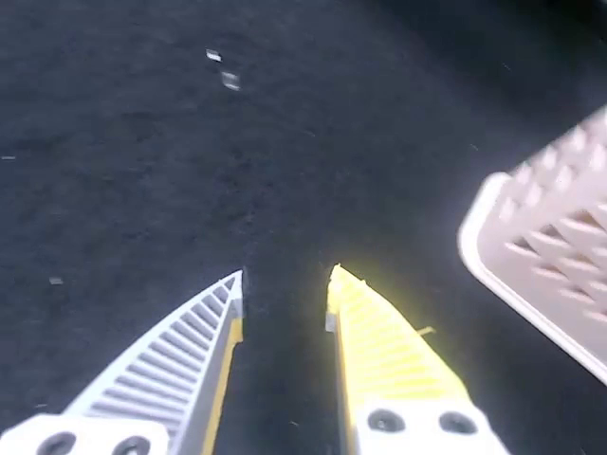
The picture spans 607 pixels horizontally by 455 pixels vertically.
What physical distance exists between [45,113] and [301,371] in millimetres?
152

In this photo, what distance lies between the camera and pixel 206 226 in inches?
7.38

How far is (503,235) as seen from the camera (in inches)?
8.22

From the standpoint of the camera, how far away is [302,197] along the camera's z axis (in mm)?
208

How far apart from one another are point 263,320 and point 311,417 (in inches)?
1.64

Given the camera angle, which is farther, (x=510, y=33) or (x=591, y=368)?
(x=510, y=33)

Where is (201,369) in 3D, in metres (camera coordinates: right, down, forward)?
(-0.019, 0.031, 0.092)

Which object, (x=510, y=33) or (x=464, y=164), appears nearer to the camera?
(x=464, y=164)

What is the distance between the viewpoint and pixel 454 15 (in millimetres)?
298

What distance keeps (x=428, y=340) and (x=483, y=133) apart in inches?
5.40

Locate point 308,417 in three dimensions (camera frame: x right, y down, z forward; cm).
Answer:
(0.6, 7.7, 16.9)

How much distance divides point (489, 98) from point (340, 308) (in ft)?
0.725

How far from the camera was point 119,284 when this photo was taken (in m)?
0.167

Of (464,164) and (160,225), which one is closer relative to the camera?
(160,225)

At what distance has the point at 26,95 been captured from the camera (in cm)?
18.4

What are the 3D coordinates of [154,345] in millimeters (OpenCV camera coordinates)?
(-31, 28, 98)

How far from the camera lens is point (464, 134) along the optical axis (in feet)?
0.848

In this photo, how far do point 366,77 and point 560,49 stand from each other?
176mm

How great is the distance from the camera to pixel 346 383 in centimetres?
8.9

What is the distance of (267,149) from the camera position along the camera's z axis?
0.212 metres

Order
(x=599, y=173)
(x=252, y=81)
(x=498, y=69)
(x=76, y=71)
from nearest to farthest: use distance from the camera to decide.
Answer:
1. (x=599, y=173)
2. (x=76, y=71)
3. (x=252, y=81)
4. (x=498, y=69)

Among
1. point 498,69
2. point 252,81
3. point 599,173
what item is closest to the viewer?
point 599,173

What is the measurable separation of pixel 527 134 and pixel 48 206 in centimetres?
27.1
